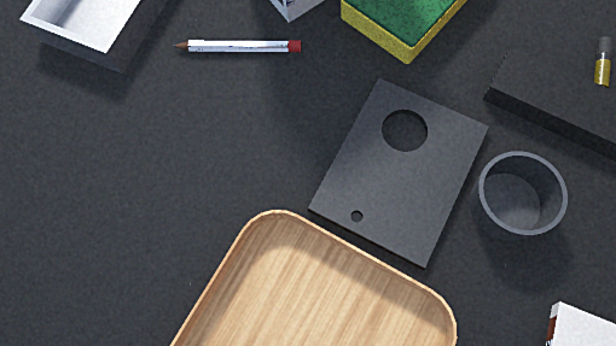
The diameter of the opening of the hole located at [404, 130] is 3.5 cm.
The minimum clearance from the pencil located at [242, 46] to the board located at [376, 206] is 6.7 cm.
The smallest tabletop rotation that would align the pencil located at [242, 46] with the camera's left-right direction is 2°.
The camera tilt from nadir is 18°.
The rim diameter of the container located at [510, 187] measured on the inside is 5.1 cm.
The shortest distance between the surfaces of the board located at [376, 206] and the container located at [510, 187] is 0.7 cm.
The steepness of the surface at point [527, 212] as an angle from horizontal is 0°.
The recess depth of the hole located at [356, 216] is 0.7 cm.
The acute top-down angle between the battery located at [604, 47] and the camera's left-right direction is 75°.
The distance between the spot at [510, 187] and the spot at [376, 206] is 9.9 cm.
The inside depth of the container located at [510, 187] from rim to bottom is 3.2 cm.
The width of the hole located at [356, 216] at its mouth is 0.9 cm.
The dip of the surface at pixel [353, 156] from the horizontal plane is 0°.
